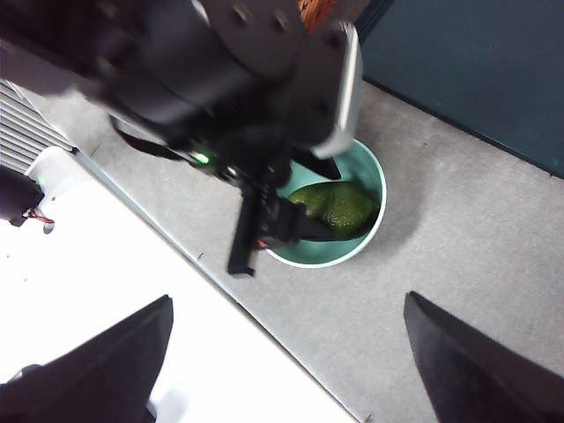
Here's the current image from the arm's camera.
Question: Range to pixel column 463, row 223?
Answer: ~341 millimeters

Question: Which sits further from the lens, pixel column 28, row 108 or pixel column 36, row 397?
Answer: pixel column 28, row 108

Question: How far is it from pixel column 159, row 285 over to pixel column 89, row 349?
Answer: ~355 millimeters

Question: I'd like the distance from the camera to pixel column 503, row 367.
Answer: ~79 millimeters

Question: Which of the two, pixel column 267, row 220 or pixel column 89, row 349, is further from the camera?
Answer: pixel column 267, row 220

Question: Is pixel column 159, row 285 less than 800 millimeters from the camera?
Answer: yes

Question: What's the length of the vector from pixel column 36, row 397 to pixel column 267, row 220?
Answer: ~159 millimeters

